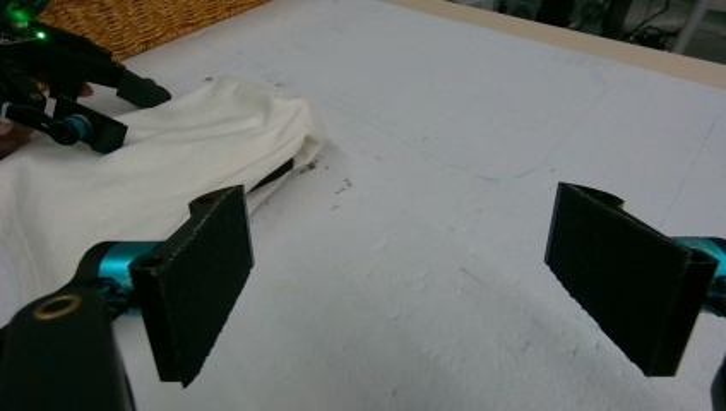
the spot at x=618, y=33 depth estimate ... 1531 millimeters
the spot at x=110, y=101 depth estimate ... 344 millimeters
the spot at x=509, y=95 depth estimate ... 298 millimeters
the spot at x=196, y=45 depth estimate ... 419 millimeters
the spot at x=456, y=151 depth estimate ... 255 millimeters
the spot at x=172, y=71 depth estimate ... 379 millimeters
the spot at x=107, y=209 camera range ... 226 millimeters
